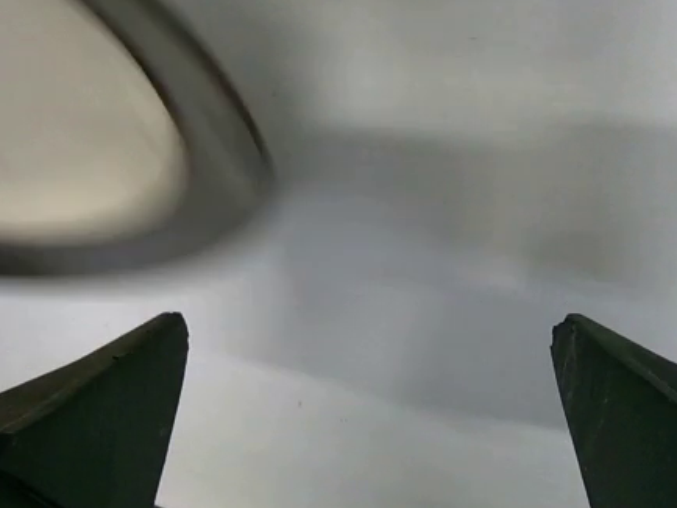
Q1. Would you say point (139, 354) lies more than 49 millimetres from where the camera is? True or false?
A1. true

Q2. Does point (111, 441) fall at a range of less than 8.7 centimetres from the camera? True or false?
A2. false

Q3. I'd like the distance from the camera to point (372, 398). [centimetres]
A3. I'd estimate 21.3 centimetres.

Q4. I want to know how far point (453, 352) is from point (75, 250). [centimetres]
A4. Close to 15.5 centimetres.

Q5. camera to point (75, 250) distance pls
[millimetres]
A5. The depth is 249 millimetres.

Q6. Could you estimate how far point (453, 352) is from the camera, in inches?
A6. Point (453, 352) sits about 7.5 inches away.

